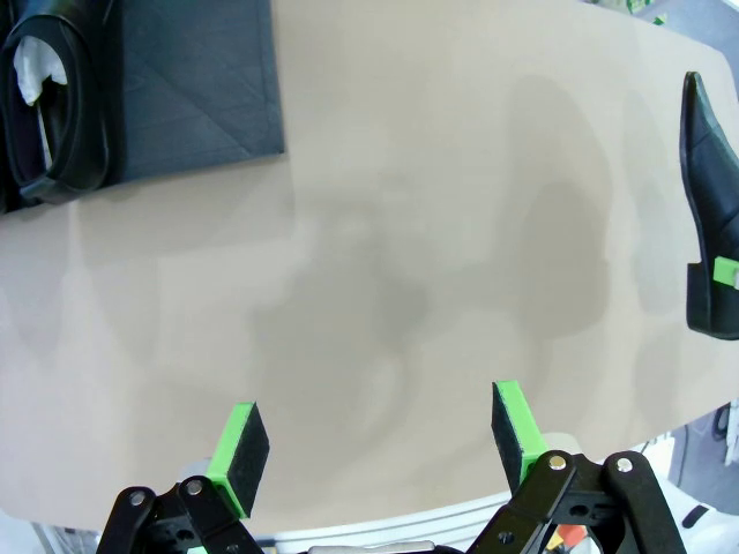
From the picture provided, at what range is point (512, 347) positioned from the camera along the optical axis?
0.423m

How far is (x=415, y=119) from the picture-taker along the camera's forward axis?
387 millimetres

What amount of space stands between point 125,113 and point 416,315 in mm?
320

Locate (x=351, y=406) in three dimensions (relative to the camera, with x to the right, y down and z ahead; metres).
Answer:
(-0.019, 0.122, 0.402)

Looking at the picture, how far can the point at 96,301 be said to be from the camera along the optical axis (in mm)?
353

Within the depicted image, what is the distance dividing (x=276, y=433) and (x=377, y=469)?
0.112 meters

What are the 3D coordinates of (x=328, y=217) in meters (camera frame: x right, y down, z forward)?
(-0.039, -0.061, 0.383)

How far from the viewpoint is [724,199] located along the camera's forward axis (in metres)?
0.281

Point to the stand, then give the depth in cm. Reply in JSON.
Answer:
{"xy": [198, 81], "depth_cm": 28.3}

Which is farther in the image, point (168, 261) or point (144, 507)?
point (168, 261)

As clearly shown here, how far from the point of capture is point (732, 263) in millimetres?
282

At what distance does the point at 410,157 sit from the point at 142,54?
0.261m

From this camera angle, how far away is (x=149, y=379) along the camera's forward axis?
1.207ft

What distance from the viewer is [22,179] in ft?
0.691

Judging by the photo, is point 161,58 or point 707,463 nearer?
point 161,58

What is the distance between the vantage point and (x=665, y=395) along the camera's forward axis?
1.545 ft

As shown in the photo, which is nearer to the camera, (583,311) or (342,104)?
(342,104)

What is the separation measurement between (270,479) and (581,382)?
14.40 inches
